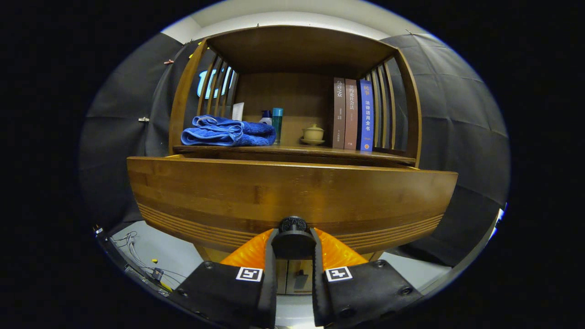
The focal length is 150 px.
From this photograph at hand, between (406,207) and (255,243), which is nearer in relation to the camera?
(255,243)

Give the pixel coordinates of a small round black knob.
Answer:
(292, 224)

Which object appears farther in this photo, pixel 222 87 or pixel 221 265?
pixel 222 87

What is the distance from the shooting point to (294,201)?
0.446 ft

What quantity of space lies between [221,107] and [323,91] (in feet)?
1.326

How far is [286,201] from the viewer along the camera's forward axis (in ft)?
0.445

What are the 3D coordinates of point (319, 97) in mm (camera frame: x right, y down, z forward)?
(95, -344, 537)

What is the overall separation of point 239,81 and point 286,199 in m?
0.658

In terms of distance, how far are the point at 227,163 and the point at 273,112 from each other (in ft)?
1.341

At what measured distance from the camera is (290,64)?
43.6cm

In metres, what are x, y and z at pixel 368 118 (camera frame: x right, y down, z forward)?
(0.215, -0.178, 0.384)

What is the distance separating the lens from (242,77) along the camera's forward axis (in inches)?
20.08

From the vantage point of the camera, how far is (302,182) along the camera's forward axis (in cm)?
13.3

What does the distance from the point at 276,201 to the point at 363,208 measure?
89 mm

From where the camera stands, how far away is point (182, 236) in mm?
138

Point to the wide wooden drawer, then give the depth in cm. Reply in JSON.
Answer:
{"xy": [292, 196], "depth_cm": 13.5}

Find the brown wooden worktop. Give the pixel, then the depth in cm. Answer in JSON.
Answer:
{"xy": [319, 153], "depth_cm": 23.7}

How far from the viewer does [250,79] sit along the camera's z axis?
1.686 feet

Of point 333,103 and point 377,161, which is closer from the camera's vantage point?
point 377,161

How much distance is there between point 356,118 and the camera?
40.0 centimetres
